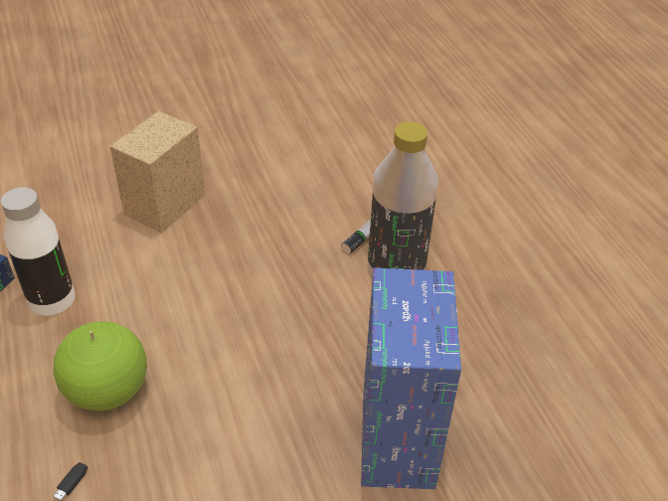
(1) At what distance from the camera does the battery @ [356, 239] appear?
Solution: The depth is 882 mm.
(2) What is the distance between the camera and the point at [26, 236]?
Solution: Somewhere near 747 mm.
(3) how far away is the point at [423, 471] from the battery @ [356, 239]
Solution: I get 291 mm.
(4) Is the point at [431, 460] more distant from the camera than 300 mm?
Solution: yes
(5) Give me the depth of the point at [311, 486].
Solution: 690 mm or so.
